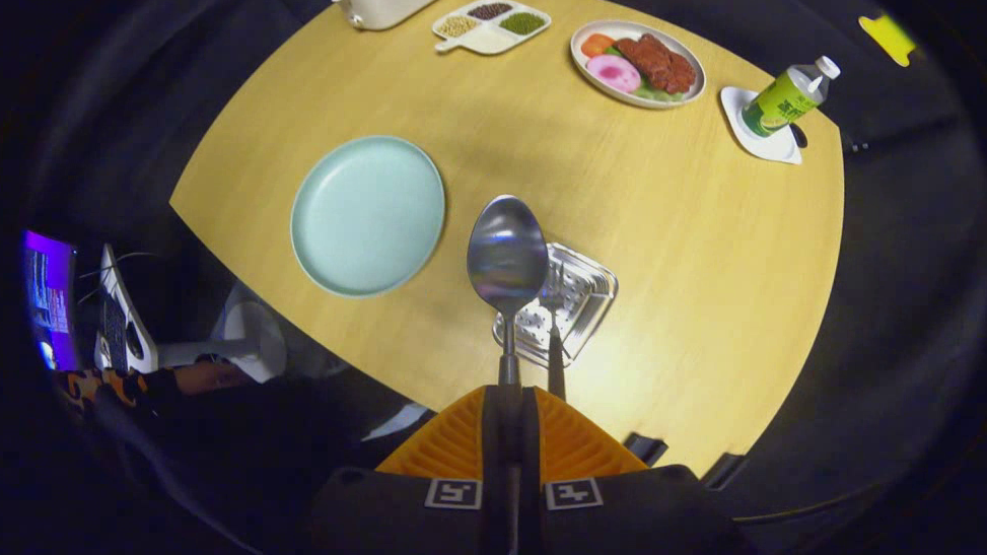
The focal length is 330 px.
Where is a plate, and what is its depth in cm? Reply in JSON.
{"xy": [368, 199], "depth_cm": 37.4}
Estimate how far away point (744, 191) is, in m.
0.350
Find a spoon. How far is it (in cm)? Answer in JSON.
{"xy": [508, 260], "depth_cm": 16.8}
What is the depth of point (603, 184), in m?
0.363
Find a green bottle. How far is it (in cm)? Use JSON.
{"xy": [770, 118], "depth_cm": 29.5}
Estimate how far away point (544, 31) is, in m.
0.406
